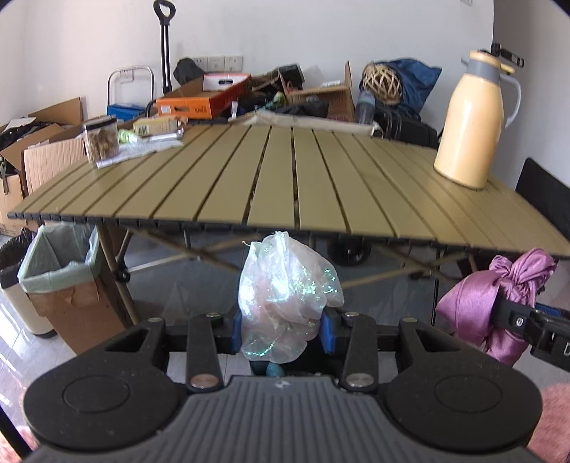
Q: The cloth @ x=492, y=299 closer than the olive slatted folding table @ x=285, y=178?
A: Yes
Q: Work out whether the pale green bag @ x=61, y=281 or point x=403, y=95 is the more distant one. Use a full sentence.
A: Between the pale green bag @ x=61, y=281 and point x=403, y=95, the more distant from the lens is point x=403, y=95.
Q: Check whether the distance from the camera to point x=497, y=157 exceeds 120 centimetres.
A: Yes
